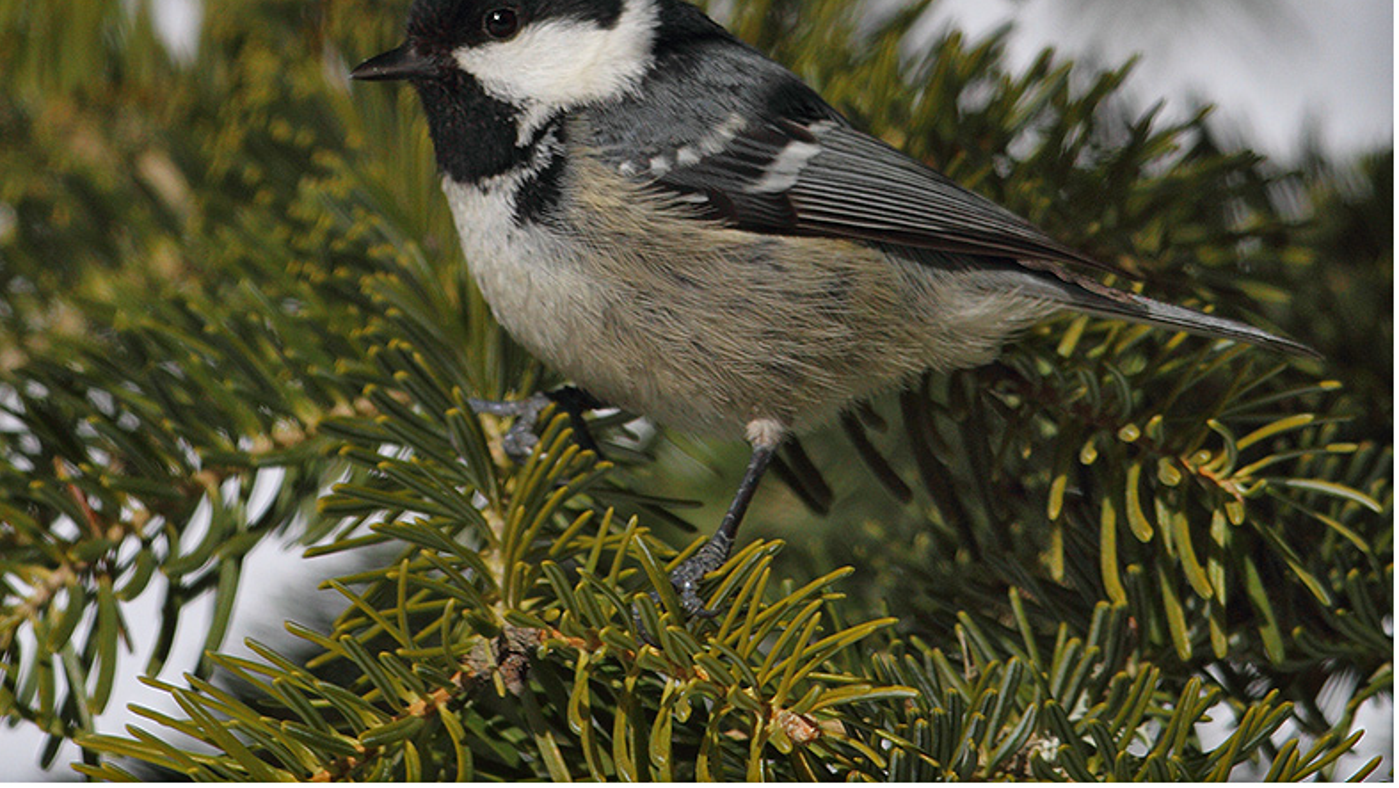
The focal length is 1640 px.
Q1. How about the coal tit, does it exceed 2.5 centimeters across?
1) No
2) Yes
A1. 2)

Q2. distance from camera to the coal tit?
1) 24.8 centimeters
2) 36.2 centimeters
3) 52.6 centimeters
4) 17.0 centimeters
A2. 4)

